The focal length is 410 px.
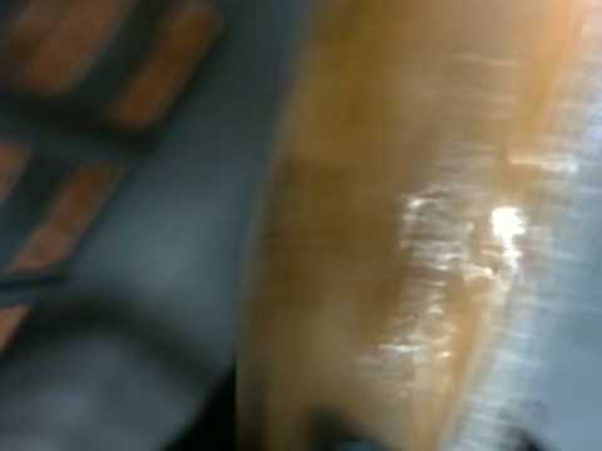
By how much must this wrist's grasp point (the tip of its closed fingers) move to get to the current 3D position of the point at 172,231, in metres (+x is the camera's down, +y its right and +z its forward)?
(-0.033, -0.039, 0.003)

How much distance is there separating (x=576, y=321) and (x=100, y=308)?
0.380ft

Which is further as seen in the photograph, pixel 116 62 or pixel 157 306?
pixel 157 306

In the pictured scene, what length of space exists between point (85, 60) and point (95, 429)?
3.65 inches

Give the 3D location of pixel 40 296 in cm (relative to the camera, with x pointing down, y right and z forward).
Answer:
(1.5, -5.6, 9.4)

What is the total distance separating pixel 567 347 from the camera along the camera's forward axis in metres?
0.10

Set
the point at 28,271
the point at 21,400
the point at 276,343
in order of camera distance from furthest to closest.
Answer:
the point at 21,400 > the point at 28,271 > the point at 276,343

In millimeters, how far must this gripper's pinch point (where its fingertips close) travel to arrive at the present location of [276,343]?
40

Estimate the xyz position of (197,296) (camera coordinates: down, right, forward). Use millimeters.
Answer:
(17, -25, 104)

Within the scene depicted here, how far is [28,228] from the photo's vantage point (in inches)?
3.10

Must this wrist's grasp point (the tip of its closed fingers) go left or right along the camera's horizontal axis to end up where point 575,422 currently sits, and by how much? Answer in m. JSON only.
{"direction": "right", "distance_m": 0.061}

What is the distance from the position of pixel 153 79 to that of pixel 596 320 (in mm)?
114

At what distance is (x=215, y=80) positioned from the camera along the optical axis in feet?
0.29

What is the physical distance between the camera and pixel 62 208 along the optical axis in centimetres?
8.2

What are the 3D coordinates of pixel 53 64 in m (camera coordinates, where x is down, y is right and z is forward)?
(-0.023, -0.035, 0.062)

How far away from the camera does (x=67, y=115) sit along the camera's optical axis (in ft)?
0.23

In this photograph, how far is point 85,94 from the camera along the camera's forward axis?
0.228ft

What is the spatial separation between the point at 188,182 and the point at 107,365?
52 mm

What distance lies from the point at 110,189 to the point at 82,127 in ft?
0.06

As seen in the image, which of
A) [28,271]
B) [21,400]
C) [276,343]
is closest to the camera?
[276,343]

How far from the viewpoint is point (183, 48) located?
0.262 ft

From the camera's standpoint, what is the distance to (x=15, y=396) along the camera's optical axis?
106 mm

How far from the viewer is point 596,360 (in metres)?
0.09

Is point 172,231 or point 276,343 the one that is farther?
point 172,231
